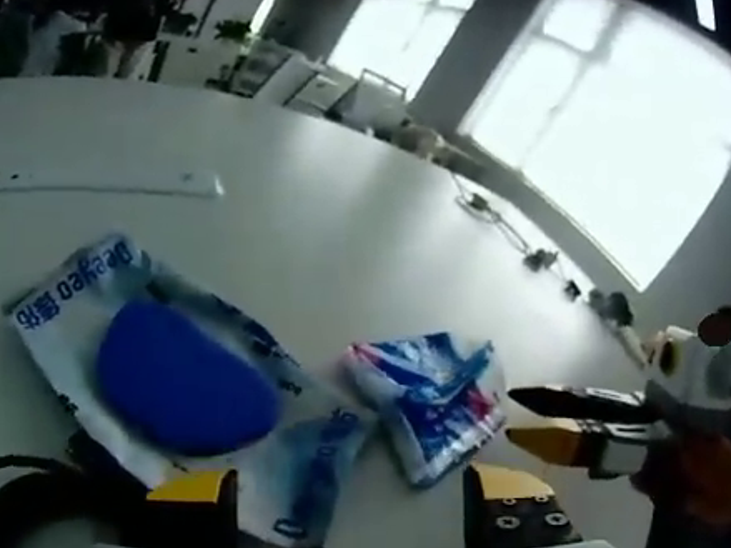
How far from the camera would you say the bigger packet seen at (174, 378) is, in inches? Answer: 6.1 in.
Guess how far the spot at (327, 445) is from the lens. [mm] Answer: 165 mm.
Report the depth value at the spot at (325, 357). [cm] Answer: 24.0 cm.
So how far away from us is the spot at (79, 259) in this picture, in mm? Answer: 162 mm.
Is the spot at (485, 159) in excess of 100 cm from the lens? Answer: Yes.
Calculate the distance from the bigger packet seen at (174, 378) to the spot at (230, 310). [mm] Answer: 70 mm.
